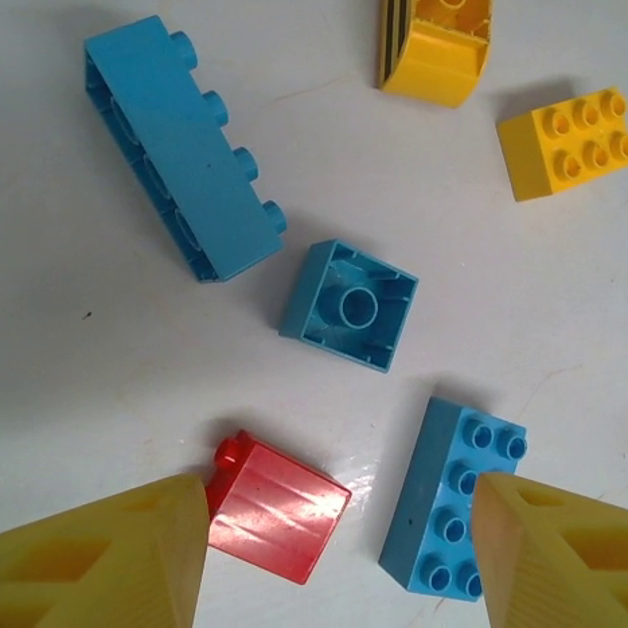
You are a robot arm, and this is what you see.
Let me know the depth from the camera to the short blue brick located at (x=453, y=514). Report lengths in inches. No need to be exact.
7

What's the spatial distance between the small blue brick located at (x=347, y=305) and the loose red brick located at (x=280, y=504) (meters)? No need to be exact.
0.06

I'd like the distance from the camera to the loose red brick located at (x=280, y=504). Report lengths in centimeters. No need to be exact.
16

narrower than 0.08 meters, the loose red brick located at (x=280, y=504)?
Yes

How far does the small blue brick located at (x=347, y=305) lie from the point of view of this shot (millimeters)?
165

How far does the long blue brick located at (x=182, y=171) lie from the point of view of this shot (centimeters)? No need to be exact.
13

